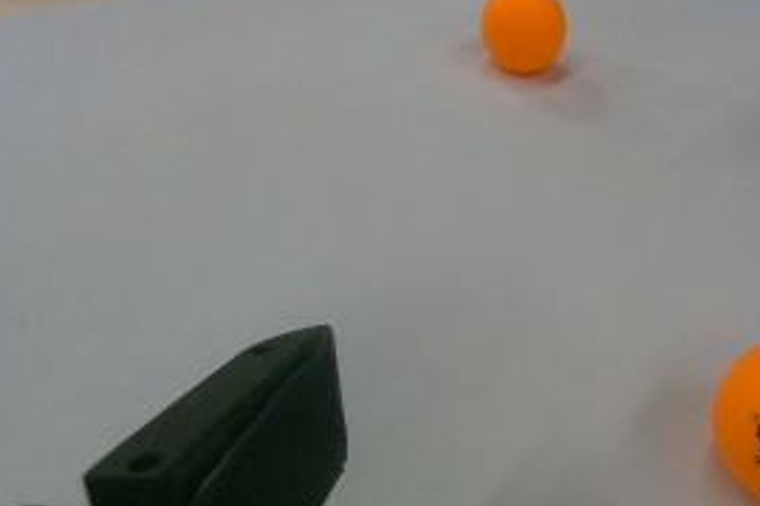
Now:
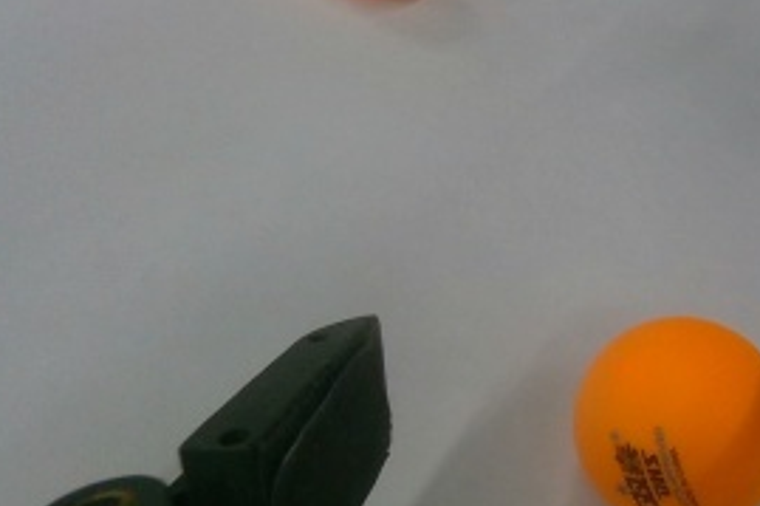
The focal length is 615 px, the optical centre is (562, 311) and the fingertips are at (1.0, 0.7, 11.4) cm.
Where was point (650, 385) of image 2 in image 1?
out of view
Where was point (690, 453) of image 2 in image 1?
out of view
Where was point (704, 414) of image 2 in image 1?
out of view
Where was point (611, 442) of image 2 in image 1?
[752, 422]
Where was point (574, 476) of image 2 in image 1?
[707, 459]
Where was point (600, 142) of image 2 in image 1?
[713, 205]
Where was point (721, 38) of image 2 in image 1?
out of view
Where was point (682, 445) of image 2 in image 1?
out of view
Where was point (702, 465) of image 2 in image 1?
out of view
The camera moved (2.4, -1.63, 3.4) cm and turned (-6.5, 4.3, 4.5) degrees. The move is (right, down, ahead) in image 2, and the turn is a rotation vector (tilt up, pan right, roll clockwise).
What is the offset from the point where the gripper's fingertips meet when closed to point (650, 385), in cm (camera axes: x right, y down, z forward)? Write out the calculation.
Same point in image 1: out of view, so can't triangulate
Estimated depth ≈ 10.3 cm
Right of the camera = (x − centre x) × depth ÷ focal length = (650 − 562) × 10.3 ÷ 615 = 1.5 cm
Down from the camera = (y − centre y) × depth ÷ focal length = (385 − 311) × 10.3 ÷ 615 = 1.2 cm
From the fingertips = (right, down, depth) − fingertips = (1.5, 1.2, 10.3) − (1.0, 0.7, 11.4) = (0.5, 0.5, -1.1) cm
Between the fingers? yes
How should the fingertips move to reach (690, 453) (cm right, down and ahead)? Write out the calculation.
Same point in image 1: out of view, so can't triangulate
Estimated depth ≈ 9.9 cm
Right of the camera = (x − centre x) × depth ÷ focal length = (690 − 562) × 9.9 ÷ 615 = 2.1 cm
Down from the camera = (y − centre y) × depth ÷ focal length = (453 − 311) × 9.9 ÷ 615 = 2.3 cm
From the fingertips = (right, down, depth) − fingertips = (2.1, 2.3, 9.9) − (1.0, 0.7, 11.4) = (1.1, 1.6, -1.5) cm
Between the fingers? maybe
